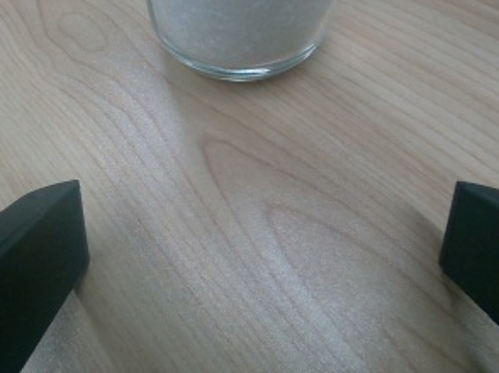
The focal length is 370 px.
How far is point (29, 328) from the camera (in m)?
0.063
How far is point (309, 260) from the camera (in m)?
0.088
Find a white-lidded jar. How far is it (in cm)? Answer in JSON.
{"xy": [240, 16], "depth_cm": 8.3}
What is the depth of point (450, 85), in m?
0.111
